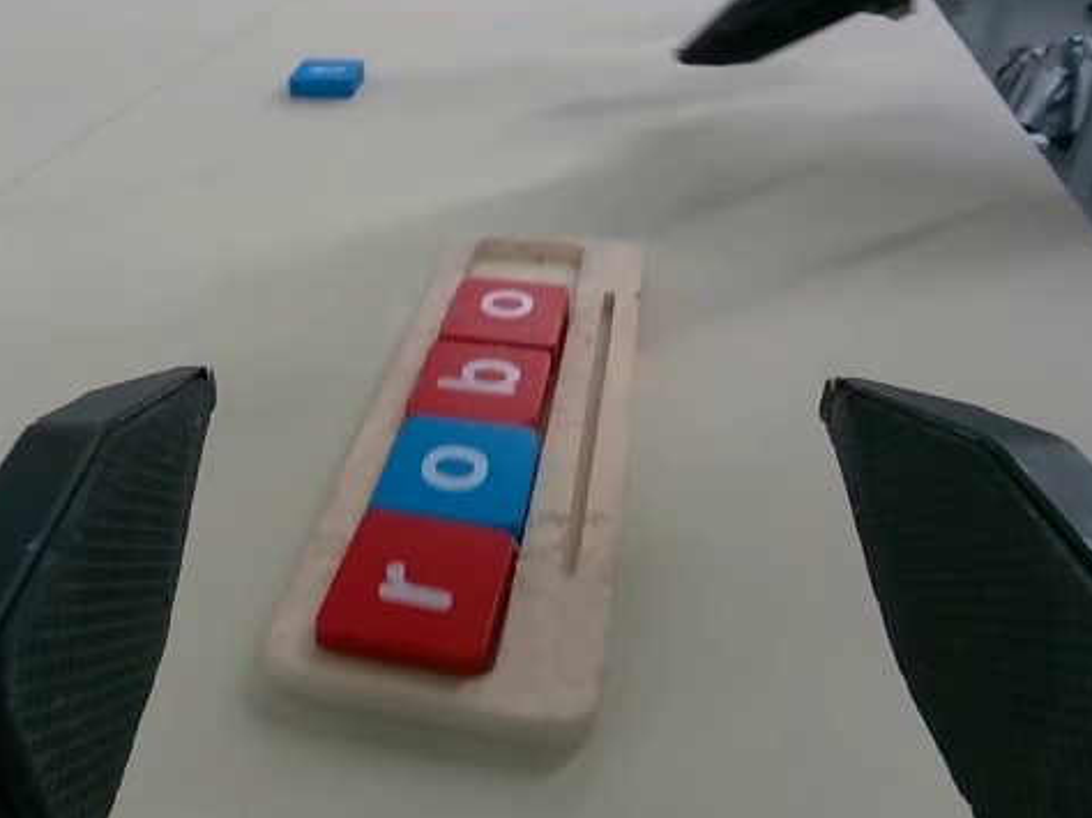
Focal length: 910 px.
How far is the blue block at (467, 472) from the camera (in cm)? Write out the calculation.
Real size ~ 3.0 cm
Edge pixels: (391, 454), (530, 487)
Apparent size = sqrt((530 - 391)**2 + (487 - 454)**2) = 143 px
Depth = focal length * real size / apparent size = 910 * 3.0 / 143 = 19.1 cm
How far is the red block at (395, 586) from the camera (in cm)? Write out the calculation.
Real size ~ 3.0 cm
Edge pixels: (337, 575), (504, 608)
Apparent size = sqrt((504 - 337)**2 + (608 - 575)**2) = 170 px
Depth = focal length * real size / apparent size = 910 * 3.0 / 170 = 16.1 cm
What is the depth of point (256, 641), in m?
0.166
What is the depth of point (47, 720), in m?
0.062
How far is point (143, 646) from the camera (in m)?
0.079
